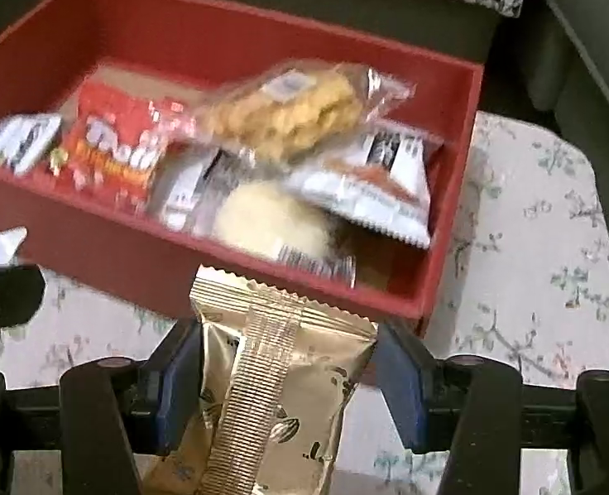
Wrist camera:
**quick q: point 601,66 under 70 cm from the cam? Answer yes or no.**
yes

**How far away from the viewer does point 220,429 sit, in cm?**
13.6 cm

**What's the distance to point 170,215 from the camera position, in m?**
0.323 m

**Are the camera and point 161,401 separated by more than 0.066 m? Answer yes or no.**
yes

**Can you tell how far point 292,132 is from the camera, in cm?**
29.9 cm

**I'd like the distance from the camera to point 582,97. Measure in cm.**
58.4 cm

